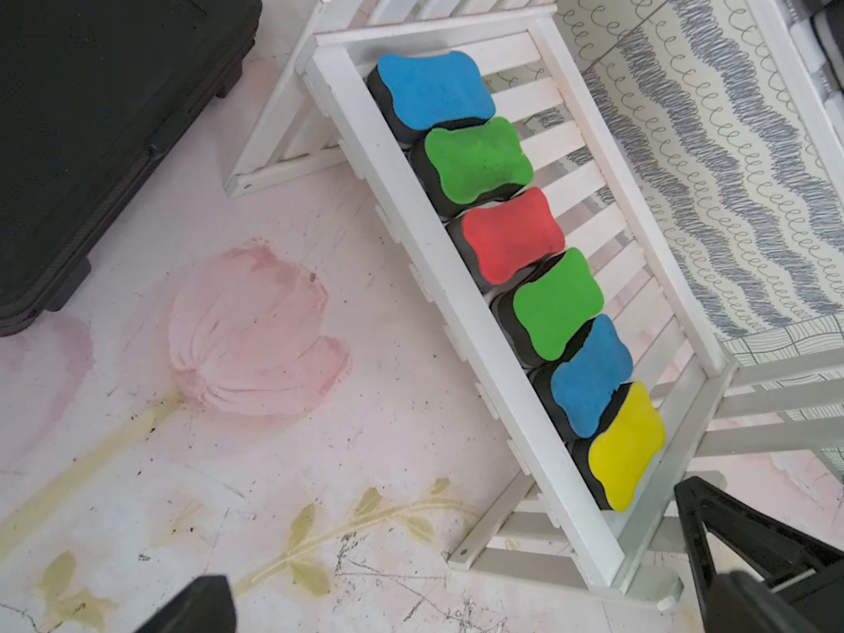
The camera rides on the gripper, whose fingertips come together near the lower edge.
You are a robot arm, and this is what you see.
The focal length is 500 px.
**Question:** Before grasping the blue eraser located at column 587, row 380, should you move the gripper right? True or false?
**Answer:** True.

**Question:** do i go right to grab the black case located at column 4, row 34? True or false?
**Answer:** False.

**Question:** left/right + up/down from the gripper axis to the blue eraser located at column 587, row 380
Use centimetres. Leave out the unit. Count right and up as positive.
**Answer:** 6.1, -5.7

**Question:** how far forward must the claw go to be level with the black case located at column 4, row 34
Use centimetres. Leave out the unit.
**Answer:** 18.8

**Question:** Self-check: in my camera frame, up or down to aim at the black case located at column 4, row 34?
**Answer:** up

